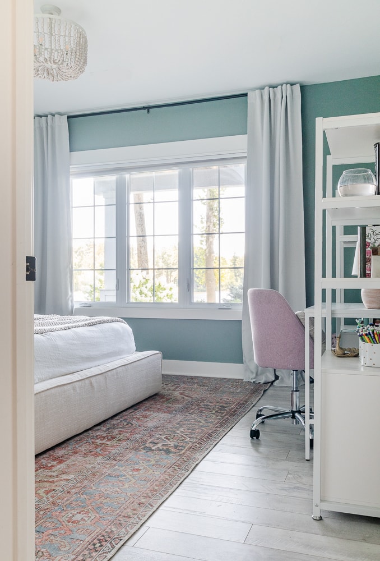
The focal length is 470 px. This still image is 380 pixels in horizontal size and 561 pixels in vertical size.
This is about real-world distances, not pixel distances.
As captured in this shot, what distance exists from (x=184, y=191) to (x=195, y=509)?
3383 millimetres

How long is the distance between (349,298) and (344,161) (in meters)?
1.78

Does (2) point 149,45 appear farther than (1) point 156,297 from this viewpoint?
No

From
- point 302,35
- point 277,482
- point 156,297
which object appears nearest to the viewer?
point 277,482

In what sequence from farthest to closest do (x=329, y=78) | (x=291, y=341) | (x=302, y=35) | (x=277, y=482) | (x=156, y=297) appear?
(x=156, y=297)
(x=329, y=78)
(x=302, y=35)
(x=291, y=341)
(x=277, y=482)

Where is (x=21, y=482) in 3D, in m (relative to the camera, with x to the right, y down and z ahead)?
(-0.36, 0.43, 1.00)

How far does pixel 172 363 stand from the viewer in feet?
15.5

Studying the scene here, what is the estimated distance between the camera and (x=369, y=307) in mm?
2188

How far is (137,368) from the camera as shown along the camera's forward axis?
3.40m

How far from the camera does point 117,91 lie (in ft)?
14.5

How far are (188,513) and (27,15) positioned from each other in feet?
5.66

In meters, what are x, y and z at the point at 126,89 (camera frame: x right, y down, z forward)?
(-0.59, -1.78, 4.39)

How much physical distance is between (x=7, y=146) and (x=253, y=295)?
2.01 meters

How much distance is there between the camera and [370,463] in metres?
1.77

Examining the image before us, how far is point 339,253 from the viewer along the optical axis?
9.79 feet

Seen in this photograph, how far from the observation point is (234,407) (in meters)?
3.42

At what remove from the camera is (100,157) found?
493 cm

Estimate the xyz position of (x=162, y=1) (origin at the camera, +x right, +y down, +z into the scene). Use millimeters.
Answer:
(-176, -1764, 2988)

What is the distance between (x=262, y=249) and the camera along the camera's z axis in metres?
4.24

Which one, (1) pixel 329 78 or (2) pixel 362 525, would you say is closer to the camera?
(2) pixel 362 525

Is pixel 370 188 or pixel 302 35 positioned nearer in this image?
pixel 370 188

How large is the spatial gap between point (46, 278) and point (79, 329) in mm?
2122

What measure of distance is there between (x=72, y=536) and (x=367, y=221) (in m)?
2.06
